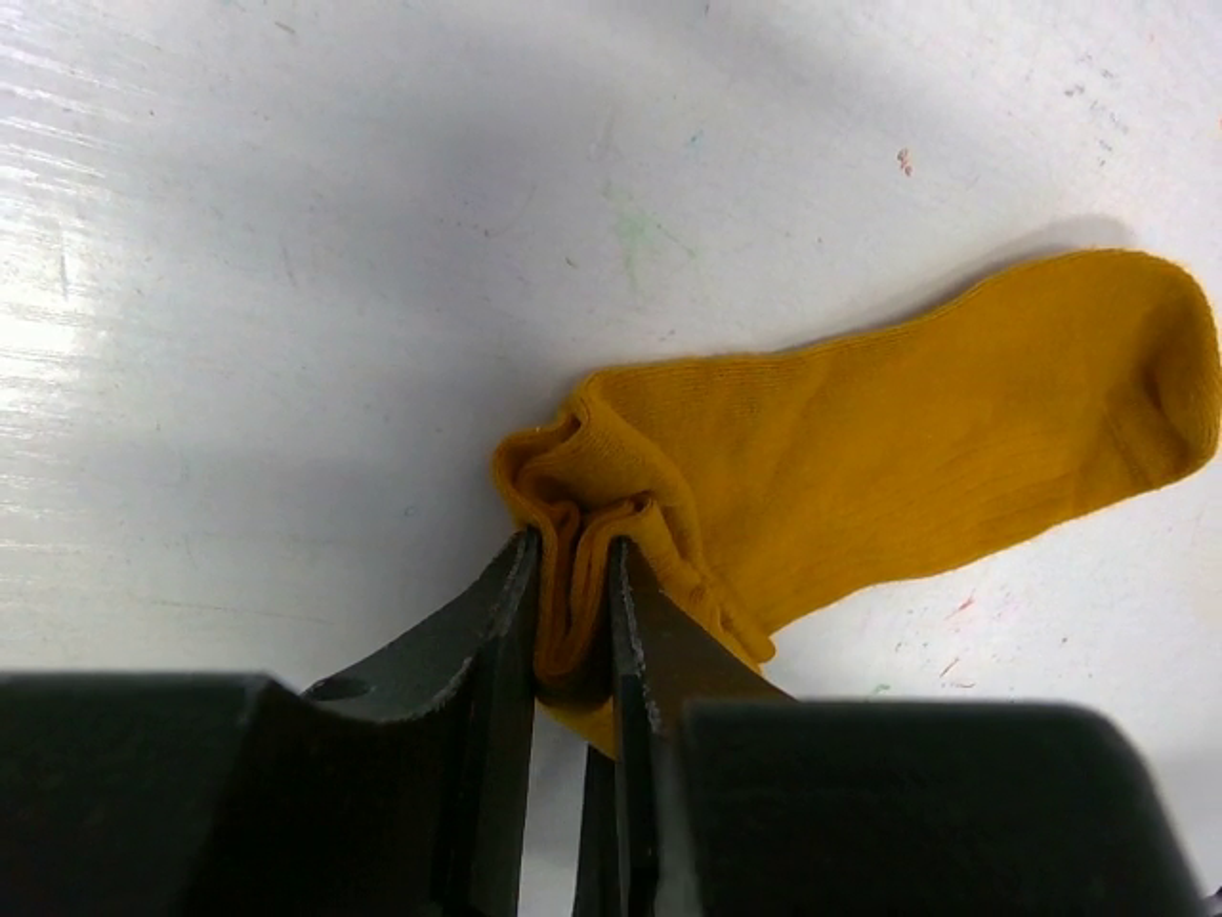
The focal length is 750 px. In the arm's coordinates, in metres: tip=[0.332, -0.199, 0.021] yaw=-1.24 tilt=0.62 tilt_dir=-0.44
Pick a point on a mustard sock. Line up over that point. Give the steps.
Mustard sock: at (783, 482)
Spot straight below the gripper: (578, 552)
Error right in the image ≈ 0.057 m
Error up in the image ≈ -0.001 m
Image right, in the arm's axes = (cos(yaw), sin(yaw)) = (cos(-1.24), sin(-1.24)) = (0.325, -0.946)
Image up, in the arm's axes = (-sin(yaw), cos(yaw)) = (0.946, 0.325)
Move = error right × image right + error up × image up = 0.057 × (0.325, -0.946) + (-0.001) × (0.946, 0.325) = (0.018, -0.054) m
Target = tip + move = (0.332, -0.199) + (0.018, -0.054) = (0.350, -0.253) m
Distance to move = √(0.018² + (-0.054)²) = 0.057 m
Lined up before the move (within 0.02 m)? 0.057 ≥ 0.02, so no
